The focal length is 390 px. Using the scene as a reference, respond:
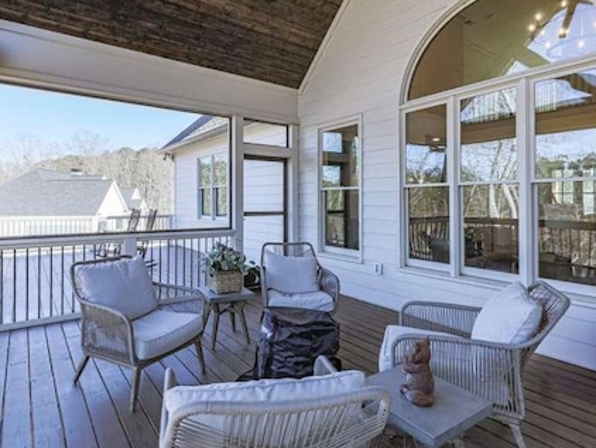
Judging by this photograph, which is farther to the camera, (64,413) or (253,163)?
(253,163)

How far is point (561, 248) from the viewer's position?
11.7 ft

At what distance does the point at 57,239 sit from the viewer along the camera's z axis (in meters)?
4.57

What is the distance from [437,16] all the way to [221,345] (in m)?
4.17

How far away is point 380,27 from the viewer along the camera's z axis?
4937 millimetres

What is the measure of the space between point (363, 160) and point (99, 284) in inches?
140

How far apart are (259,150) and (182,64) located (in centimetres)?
168

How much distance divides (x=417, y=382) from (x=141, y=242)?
172 inches

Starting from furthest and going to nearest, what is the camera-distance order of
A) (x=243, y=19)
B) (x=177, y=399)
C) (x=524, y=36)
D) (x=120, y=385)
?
(x=243, y=19), (x=524, y=36), (x=120, y=385), (x=177, y=399)

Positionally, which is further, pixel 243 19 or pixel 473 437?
pixel 243 19

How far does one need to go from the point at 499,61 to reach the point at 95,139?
469 cm

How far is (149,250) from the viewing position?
20.8 ft

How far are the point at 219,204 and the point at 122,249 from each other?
70.0 inches

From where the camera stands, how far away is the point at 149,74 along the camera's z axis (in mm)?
4976

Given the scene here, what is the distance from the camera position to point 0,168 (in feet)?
13.9

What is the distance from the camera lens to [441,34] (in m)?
4.30

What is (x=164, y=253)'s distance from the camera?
7273 mm

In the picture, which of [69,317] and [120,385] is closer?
[120,385]

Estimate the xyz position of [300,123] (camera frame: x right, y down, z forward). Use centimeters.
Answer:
(3, -169, 643)

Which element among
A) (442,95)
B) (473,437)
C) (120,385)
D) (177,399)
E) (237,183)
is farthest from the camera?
(237,183)

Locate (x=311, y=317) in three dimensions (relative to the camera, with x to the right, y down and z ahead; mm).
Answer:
(96, 670, 2976)

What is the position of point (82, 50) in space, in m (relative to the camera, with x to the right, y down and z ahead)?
(-2.56, -2.07, 4.48)

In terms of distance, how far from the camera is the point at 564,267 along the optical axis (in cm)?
354
